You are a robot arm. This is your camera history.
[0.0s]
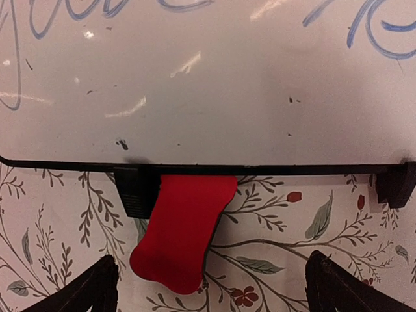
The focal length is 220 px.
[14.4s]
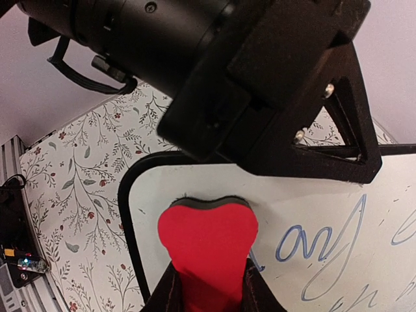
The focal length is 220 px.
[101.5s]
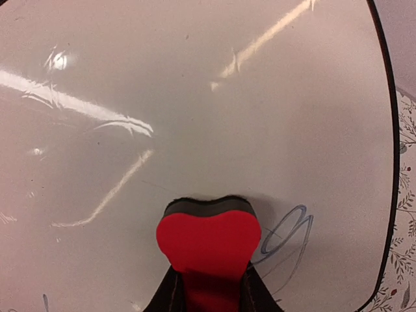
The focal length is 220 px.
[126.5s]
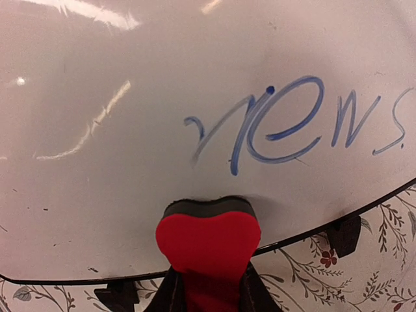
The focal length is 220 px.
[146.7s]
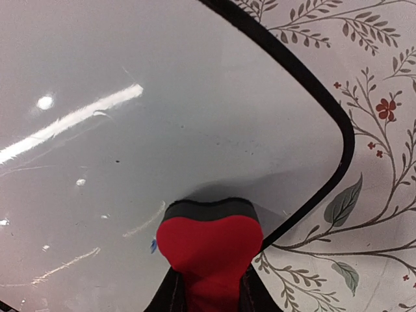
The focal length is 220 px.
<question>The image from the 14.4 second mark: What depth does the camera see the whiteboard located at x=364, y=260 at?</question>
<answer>About 4.6 inches.</answer>
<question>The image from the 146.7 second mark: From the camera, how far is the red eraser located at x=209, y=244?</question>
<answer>3.0 inches.</answer>
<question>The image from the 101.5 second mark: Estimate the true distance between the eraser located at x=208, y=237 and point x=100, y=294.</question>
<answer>They're about 3.4 inches apart.</answer>
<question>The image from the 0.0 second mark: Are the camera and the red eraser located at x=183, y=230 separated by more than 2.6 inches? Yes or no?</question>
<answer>Yes.</answer>
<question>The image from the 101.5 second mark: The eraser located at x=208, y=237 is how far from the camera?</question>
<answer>I'd say 3.0 inches.</answer>
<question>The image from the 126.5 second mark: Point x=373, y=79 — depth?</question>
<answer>Maybe 3.1 inches.</answer>
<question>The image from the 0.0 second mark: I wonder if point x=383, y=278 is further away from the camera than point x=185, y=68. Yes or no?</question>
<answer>Yes.</answer>
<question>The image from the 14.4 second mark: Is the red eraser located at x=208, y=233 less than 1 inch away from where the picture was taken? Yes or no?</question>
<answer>No.</answer>
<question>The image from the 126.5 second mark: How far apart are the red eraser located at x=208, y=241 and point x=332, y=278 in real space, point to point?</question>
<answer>About 4.8 inches apart.</answer>
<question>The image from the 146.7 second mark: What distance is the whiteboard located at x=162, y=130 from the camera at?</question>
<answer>The depth is 2.9 inches.</answer>
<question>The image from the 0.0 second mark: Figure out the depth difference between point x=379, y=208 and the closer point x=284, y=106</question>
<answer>1.4 inches.</answer>
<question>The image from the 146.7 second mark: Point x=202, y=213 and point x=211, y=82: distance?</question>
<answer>About 1.8 inches apart.</answer>
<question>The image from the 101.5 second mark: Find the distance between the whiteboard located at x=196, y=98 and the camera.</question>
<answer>Roughly 3.2 inches.</answer>
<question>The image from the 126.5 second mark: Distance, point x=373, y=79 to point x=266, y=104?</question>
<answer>About 2.2 inches apart.</answer>
